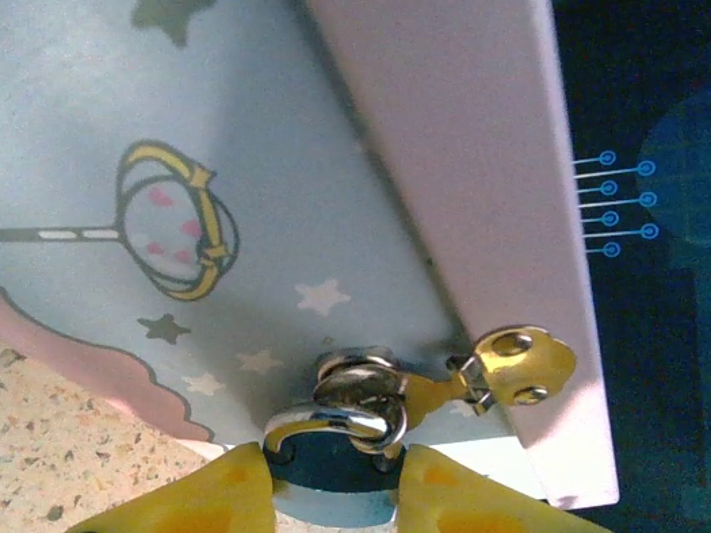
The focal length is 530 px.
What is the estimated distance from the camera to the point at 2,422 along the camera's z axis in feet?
0.34

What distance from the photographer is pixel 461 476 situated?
7.9 centimetres

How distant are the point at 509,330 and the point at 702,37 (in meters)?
0.71

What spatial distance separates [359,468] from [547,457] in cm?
4.4

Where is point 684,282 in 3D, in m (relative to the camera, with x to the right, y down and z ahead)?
(0.357, 0.017, 0.587)

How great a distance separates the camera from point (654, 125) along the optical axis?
62.1 centimetres

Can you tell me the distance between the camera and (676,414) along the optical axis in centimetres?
57.2

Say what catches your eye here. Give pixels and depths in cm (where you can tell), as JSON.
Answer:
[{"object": "gold hasp", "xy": [513, 364], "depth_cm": 7.3}, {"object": "padlock", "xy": [332, 466], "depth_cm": 7.9}, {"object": "pastel tin", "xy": [126, 125]}]

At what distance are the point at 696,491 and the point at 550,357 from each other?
0.63 meters

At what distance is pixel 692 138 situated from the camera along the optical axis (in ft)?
1.97

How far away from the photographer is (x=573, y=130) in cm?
66.2

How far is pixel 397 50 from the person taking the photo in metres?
0.04

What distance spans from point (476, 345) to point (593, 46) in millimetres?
710

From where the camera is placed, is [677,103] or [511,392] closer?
[511,392]

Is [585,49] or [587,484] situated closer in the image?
[587,484]

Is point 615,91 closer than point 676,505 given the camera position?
No

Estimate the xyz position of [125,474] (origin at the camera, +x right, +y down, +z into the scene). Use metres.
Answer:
(-0.058, 0.052, 0.127)

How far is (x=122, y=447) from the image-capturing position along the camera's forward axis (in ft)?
0.42
